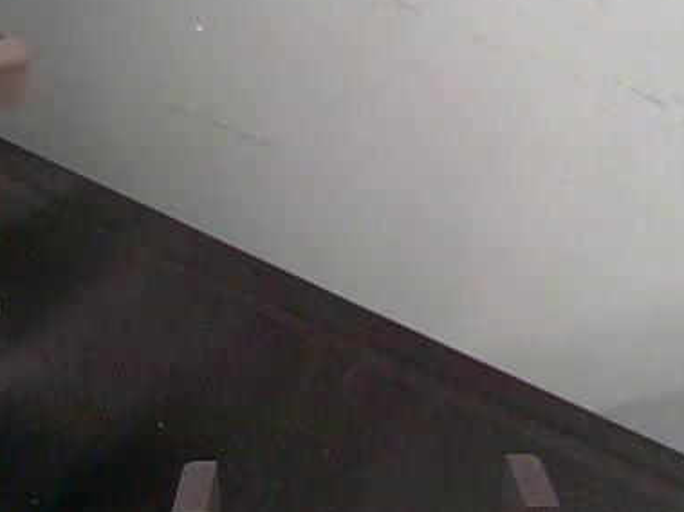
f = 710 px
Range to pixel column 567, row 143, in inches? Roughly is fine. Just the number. 26
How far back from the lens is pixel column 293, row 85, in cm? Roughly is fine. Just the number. 70
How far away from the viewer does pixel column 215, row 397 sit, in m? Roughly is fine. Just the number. 0.32
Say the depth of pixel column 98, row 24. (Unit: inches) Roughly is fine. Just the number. 29
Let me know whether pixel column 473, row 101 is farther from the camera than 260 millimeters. Yes.
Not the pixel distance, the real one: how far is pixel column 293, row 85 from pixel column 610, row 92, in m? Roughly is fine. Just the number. 0.30
